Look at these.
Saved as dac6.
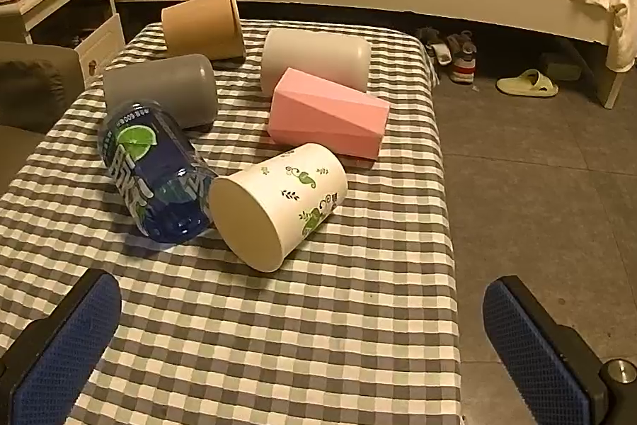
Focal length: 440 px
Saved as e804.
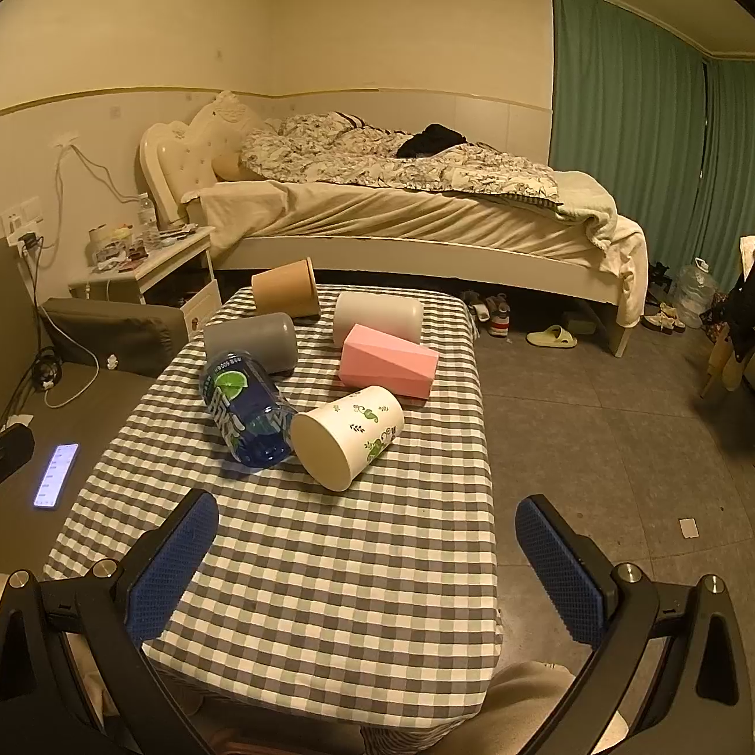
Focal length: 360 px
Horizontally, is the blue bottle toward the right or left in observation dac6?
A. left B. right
A
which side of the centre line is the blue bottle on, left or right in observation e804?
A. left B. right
A
